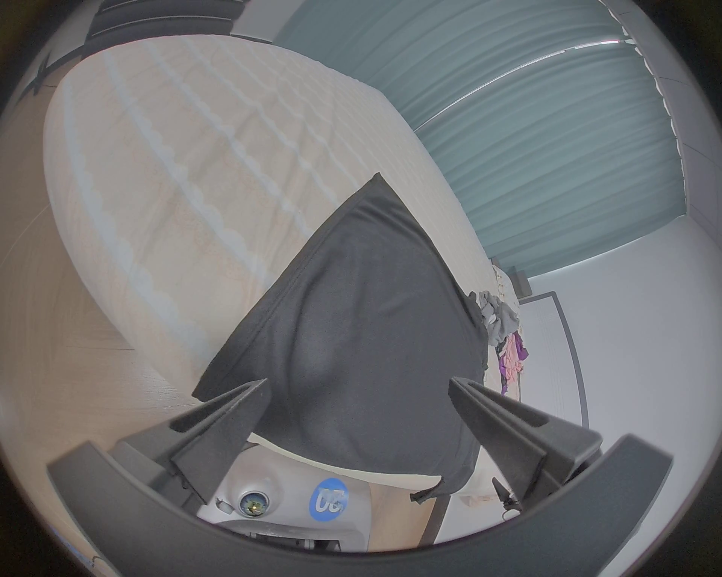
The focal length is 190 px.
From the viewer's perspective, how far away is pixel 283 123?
8.74 inches

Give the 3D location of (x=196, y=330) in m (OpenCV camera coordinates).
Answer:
(-0.118, 0.030, 0.113)

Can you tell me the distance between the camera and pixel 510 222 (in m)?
1.437

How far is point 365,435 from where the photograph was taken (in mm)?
181

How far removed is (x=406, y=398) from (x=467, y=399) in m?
0.192

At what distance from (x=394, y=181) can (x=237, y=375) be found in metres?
0.477

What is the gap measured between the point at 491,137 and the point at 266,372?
1876 millimetres

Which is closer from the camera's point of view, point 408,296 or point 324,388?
point 324,388

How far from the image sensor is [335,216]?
0.241 m

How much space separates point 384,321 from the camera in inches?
9.47

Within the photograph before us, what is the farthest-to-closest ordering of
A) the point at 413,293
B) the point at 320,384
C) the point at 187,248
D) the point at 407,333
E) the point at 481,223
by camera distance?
the point at 481,223, the point at 413,293, the point at 407,333, the point at 320,384, the point at 187,248

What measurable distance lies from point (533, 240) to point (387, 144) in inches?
71.87

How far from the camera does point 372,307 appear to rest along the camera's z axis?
23.2cm

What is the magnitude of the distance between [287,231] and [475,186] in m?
1.760

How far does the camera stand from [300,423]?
0.142 meters

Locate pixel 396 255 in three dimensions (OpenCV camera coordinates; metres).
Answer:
(0.057, -0.053, 0.301)

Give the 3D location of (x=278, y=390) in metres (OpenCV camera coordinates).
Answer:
(-0.065, 0.080, 0.137)

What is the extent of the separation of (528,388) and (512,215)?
1417mm

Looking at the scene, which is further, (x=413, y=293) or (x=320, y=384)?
(x=413, y=293)

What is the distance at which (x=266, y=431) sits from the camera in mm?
123

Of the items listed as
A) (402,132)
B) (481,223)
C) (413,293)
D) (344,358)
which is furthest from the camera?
(481,223)

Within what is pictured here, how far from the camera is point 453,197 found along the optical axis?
1.036 metres
